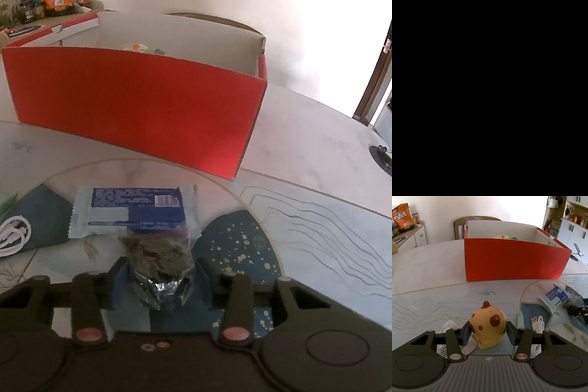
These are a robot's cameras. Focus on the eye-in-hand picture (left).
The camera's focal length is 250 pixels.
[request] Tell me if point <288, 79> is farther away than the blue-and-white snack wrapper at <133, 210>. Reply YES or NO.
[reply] YES
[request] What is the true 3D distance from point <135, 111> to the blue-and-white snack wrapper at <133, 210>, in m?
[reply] 0.090 metres
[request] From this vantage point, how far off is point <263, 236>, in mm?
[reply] 208 millimetres
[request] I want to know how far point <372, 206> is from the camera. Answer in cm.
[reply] 26.9 centimetres
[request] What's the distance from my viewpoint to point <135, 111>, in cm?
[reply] 20.8 centimetres
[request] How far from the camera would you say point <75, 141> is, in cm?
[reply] 24.4 centimetres
